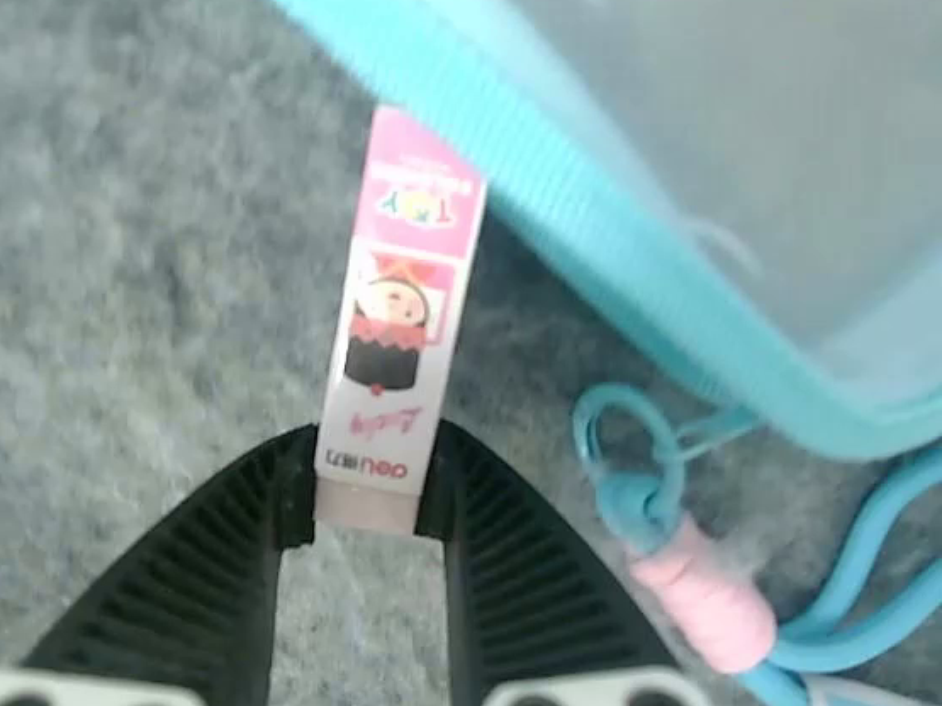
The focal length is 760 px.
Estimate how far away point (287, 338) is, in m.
0.133
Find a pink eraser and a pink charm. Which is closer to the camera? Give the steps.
Pink eraser: pixel (396, 330), depth ≈ 10.6 cm
Pink charm: pixel (700, 596), depth ≈ 13.5 cm
Comparison: 10.6 < 13.5
Closer to the camera: pink eraser
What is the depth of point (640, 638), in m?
0.086
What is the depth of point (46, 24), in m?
0.120
